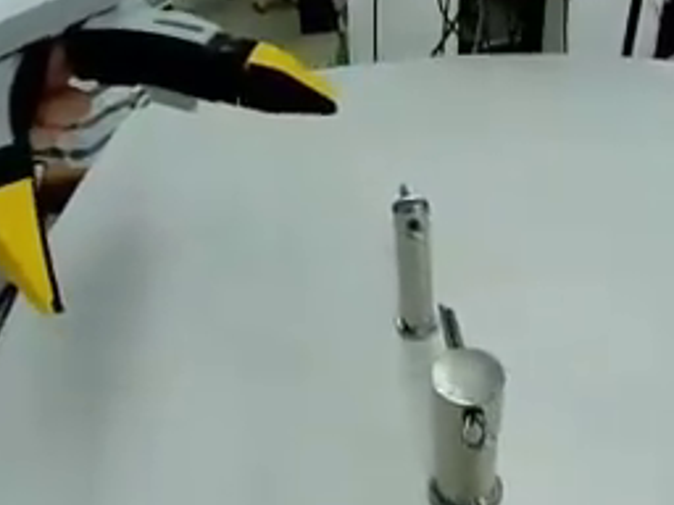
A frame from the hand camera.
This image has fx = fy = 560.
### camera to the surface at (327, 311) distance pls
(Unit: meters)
0.261

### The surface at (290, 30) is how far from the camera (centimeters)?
352.9

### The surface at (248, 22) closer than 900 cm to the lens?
Yes.

